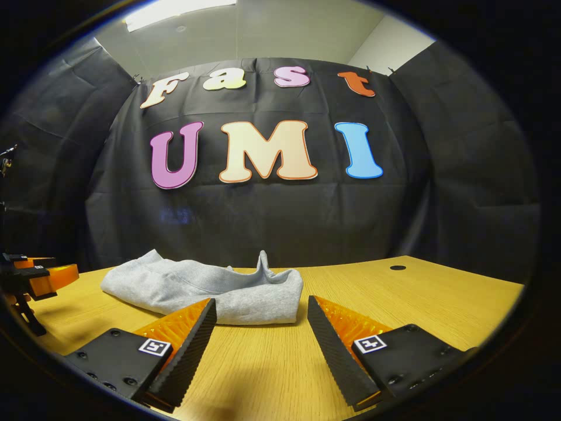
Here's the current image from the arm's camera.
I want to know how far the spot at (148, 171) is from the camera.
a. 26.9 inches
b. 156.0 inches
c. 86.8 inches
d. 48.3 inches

a

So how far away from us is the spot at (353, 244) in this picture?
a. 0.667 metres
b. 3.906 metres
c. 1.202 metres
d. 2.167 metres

a

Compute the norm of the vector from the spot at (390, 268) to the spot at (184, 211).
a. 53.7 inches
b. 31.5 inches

b

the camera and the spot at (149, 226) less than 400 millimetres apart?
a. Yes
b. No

b

